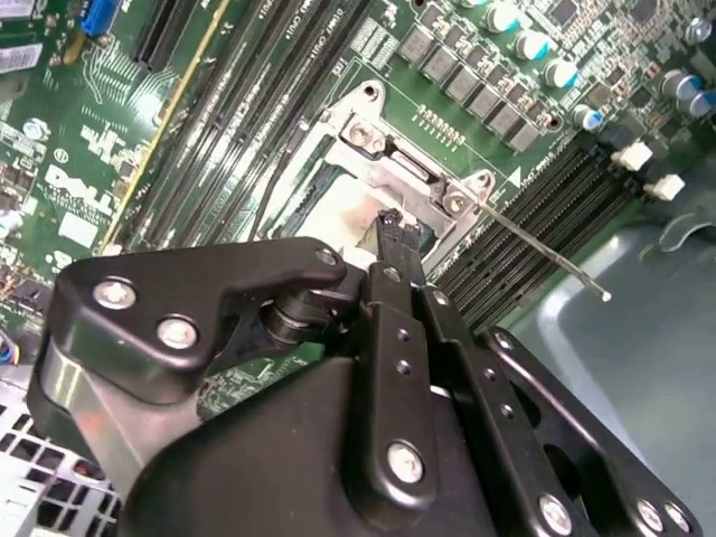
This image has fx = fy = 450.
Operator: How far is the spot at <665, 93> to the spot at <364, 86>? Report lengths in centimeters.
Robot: 10.9 centimeters
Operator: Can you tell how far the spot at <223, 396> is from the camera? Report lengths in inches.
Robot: 9.3 inches
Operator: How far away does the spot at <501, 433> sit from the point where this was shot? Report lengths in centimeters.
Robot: 7.8 centimeters
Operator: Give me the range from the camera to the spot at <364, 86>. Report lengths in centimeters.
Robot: 15.6 centimeters
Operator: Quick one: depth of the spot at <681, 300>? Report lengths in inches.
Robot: 6.1 inches
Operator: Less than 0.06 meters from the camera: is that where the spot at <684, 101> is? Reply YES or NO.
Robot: NO
